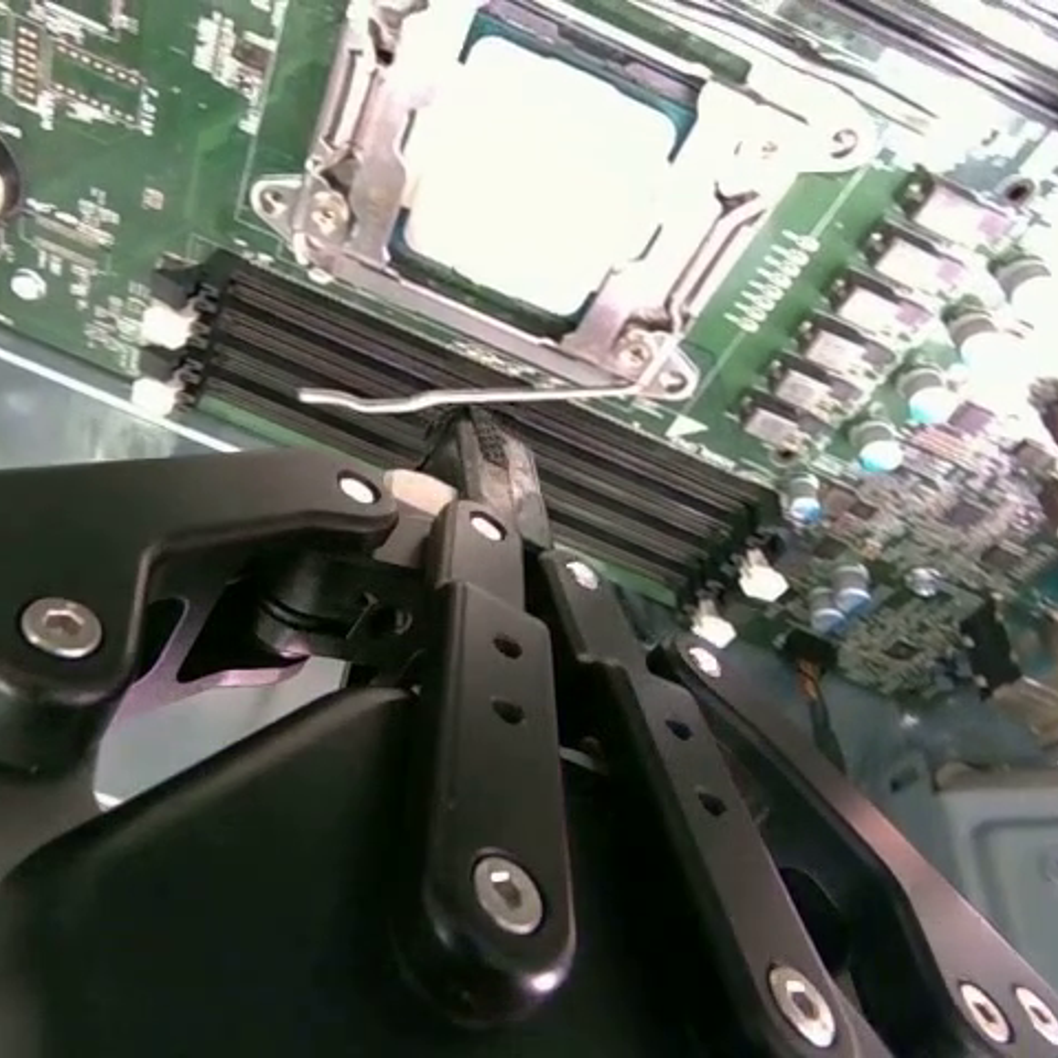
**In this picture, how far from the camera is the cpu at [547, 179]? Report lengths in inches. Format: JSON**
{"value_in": 6.4}

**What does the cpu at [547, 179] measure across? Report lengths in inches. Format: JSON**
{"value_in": 1.9}

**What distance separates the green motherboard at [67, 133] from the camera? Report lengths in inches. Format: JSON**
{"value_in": 7.3}

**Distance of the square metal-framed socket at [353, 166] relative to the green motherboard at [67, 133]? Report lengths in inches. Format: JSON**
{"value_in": 2.6}

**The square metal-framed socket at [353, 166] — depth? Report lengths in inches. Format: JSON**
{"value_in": 6.7}

